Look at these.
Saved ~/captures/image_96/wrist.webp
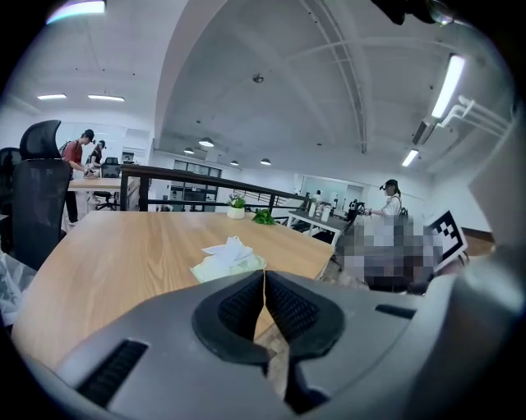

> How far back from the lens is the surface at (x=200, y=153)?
5.72 meters.
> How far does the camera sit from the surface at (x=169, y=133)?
4.42 meters.
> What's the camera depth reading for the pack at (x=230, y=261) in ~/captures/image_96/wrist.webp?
0.27 meters.
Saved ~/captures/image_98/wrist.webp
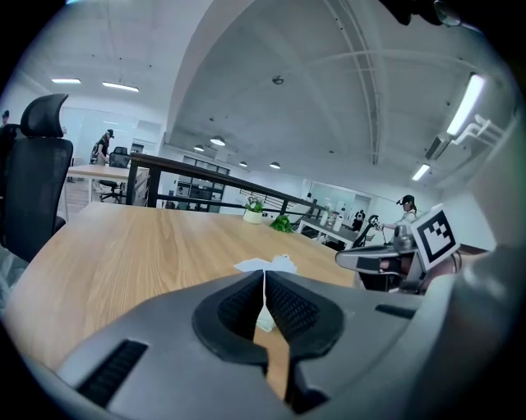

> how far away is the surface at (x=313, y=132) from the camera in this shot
3.68 meters.
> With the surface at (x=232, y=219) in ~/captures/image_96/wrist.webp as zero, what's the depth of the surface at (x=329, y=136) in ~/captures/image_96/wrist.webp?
2.94 meters.
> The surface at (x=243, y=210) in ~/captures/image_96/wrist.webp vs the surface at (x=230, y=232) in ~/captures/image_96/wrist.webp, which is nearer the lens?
The surface at (x=230, y=232) in ~/captures/image_96/wrist.webp.
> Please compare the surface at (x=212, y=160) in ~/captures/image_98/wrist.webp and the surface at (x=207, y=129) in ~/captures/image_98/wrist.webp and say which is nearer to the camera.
The surface at (x=207, y=129) in ~/captures/image_98/wrist.webp.
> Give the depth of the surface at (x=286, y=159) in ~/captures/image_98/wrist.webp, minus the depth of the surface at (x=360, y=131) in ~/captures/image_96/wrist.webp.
2.90 meters.
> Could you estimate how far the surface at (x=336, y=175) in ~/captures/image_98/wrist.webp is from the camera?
4.59 meters.
